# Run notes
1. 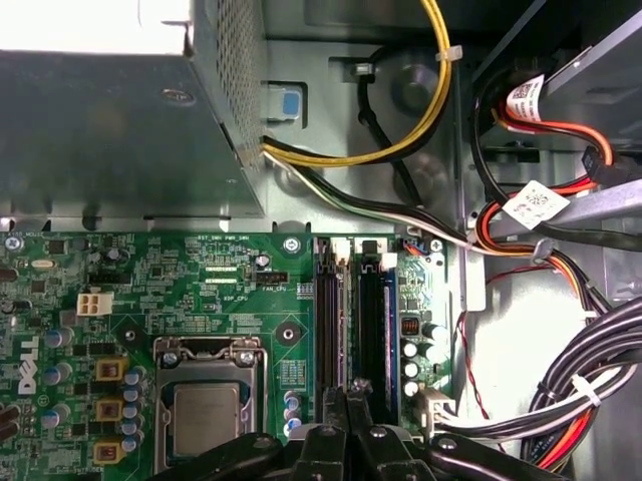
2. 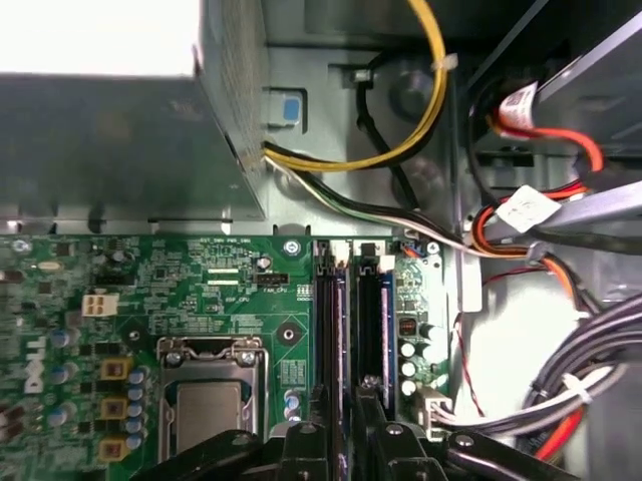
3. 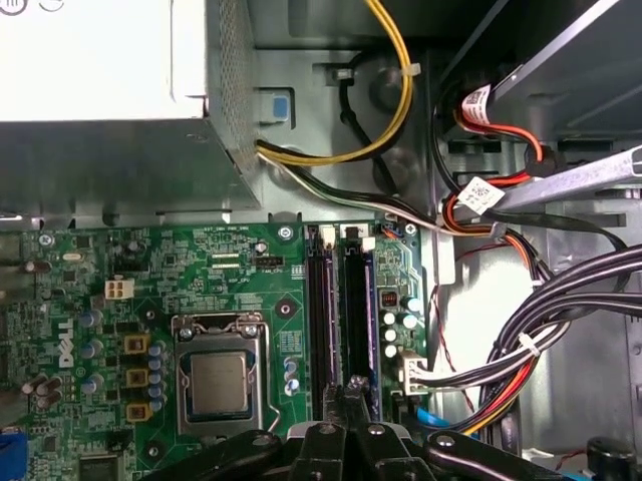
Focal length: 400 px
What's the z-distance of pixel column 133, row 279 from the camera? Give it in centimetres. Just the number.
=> 22.2
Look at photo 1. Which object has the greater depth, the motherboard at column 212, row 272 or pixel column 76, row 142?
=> motherboard at column 212, row 272
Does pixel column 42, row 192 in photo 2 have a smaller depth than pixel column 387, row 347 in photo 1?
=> yes
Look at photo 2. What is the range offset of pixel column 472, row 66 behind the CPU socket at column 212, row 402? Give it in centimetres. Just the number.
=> 3.4
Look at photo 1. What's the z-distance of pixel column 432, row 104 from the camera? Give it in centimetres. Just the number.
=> 15.2
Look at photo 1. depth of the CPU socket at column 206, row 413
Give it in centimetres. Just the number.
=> 18.2
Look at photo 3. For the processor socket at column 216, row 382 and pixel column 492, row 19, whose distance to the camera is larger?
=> processor socket at column 216, row 382
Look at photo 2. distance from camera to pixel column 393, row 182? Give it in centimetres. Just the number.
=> 21.9
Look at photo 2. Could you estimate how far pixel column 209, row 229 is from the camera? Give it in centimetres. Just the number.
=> 20.4
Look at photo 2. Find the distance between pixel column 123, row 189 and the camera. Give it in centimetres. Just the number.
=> 13.9
